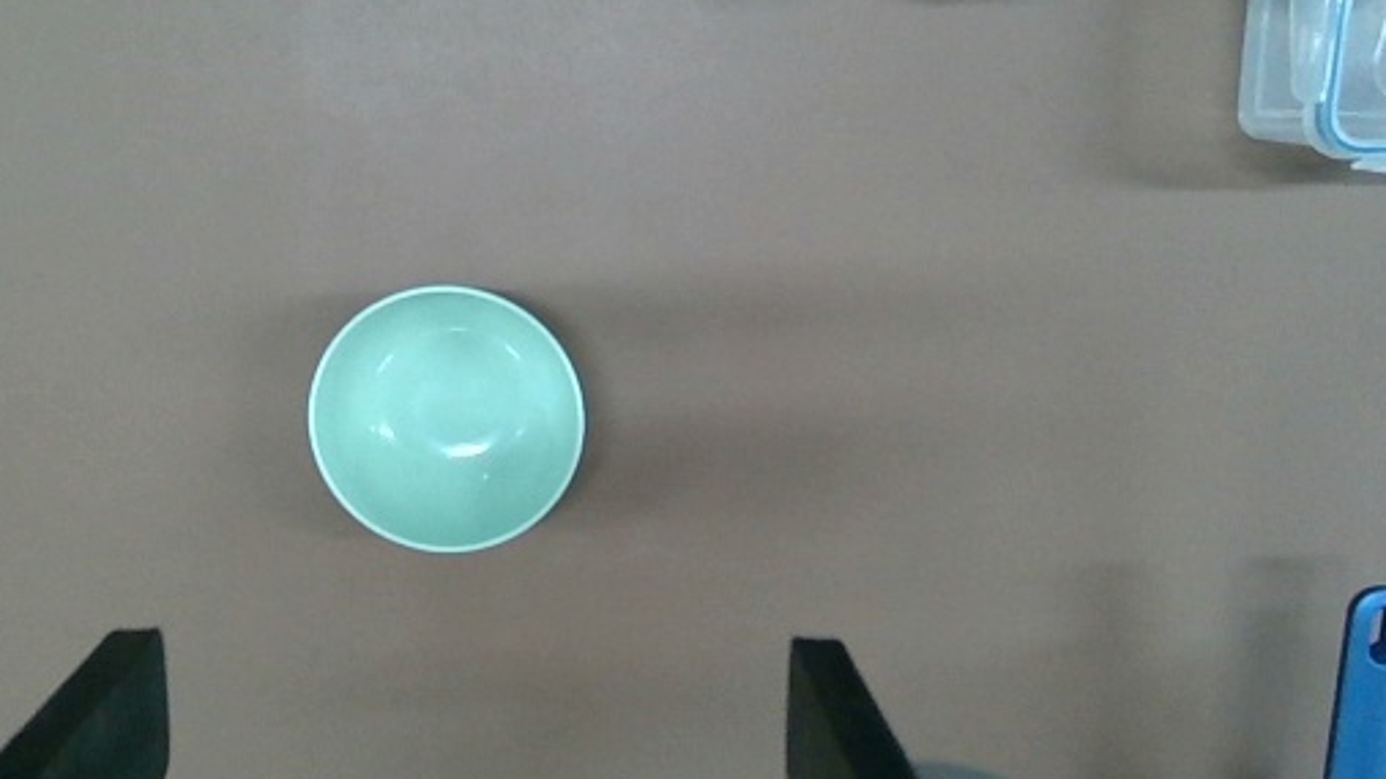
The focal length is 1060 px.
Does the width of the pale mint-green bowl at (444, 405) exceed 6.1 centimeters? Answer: yep
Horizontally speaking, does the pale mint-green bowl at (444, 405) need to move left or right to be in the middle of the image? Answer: right
